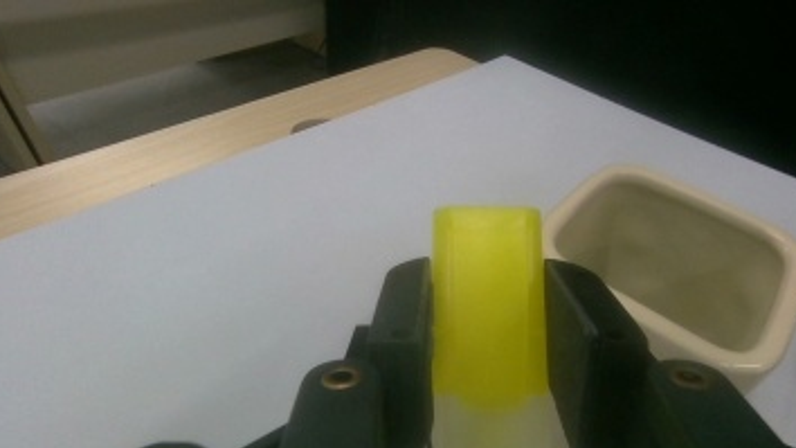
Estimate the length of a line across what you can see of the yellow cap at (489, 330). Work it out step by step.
True span ≈ 3.5 cm
Opposite edges: (486, 207), (491, 405)
Span in the image = √((491 - 486)² + (405 - 207)²) = 198 px
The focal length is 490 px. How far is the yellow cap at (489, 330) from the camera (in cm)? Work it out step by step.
Distance = focal length × true span / span in the image = 490 × 3.5 / 198 = 8.7 cm
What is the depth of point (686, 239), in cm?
19.9
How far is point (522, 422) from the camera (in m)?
0.084
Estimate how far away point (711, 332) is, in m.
0.209
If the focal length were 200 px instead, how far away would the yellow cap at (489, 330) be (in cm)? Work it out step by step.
Distance = focal length × true span / span in the image = 200 × 3.5 / 198 = 3.5 cm
